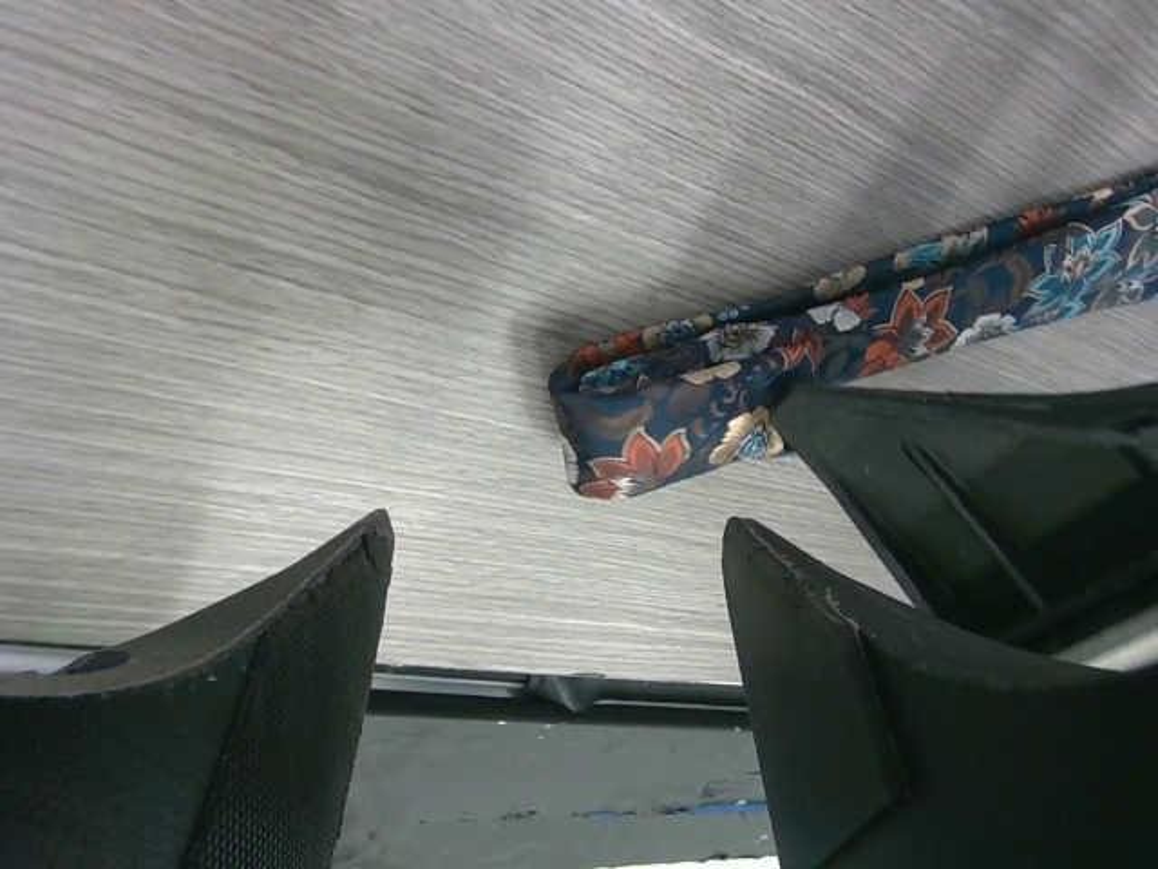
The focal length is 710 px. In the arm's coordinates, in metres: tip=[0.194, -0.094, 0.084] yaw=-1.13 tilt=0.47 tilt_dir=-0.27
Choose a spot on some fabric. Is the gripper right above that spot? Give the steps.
Fabric: at (670, 402)
Where the gripper would land: (486, 379)
Gap right in the picture ≈ 0.046 m
Gap up in the picture ≈ 0.001 m
Picture right, in the arm's axes = (cos(yaw), sin(yaw)) = (cos(-1.13), sin(-1.13)) = (0.427, -0.904)
Picture up, in the arm's axes = (-sin(yaw), cos(yaw)) = (0.904, 0.427)
Move = gap right * picture right + gap up * picture up = 0.046 * (0.427, -0.904) + 0.001 * (0.904, 0.427) = (0.021, -0.041) m
Goal = tip + move = (0.194, -0.094) + (0.021, -0.041) = (0.215, -0.135) m
Distance to move = sqrt(0.021^2 + (-0.041)^2) = 0.046 m
Lined up (within 0.02 m)? 0.046 >= 0.02, so no
